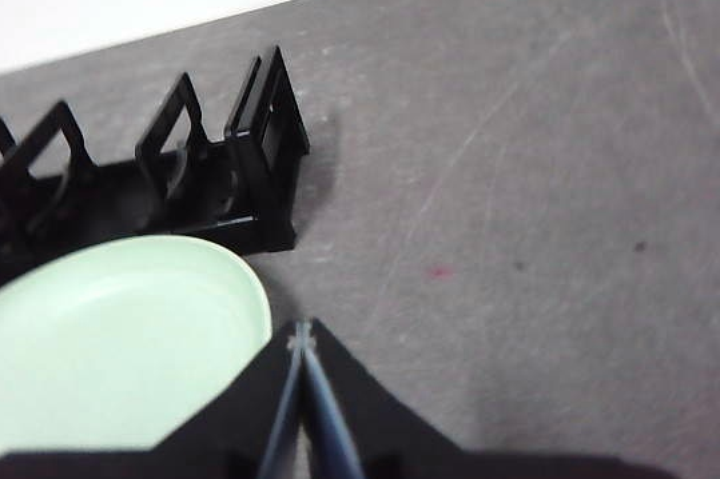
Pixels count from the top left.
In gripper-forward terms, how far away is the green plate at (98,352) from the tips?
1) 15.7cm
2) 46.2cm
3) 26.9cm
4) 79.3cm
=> 1) 15.7cm
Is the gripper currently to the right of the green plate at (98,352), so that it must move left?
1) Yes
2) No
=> 1) Yes
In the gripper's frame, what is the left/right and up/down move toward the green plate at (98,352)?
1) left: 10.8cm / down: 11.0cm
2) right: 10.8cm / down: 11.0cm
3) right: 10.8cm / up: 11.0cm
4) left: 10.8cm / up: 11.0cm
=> 1) left: 10.8cm / down: 11.0cm
